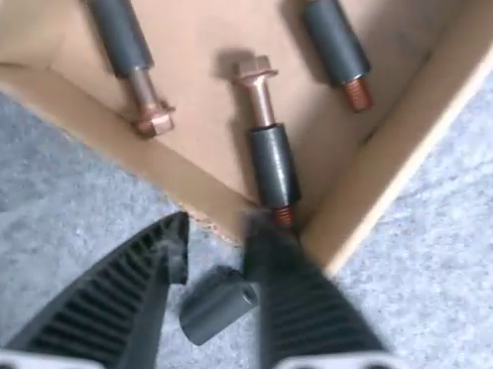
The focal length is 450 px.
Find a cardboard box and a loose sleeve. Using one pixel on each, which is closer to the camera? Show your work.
Cardboard box: at (132, 147), depth: about 17.8 cm
Loose sleeve: at (215, 306), depth: about 20.2 cm
Compare the depths: 17.8 < 20.2
Closer to the camera: cardboard box
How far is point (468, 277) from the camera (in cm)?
20.4
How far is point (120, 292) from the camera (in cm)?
9.4
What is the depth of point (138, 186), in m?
0.211
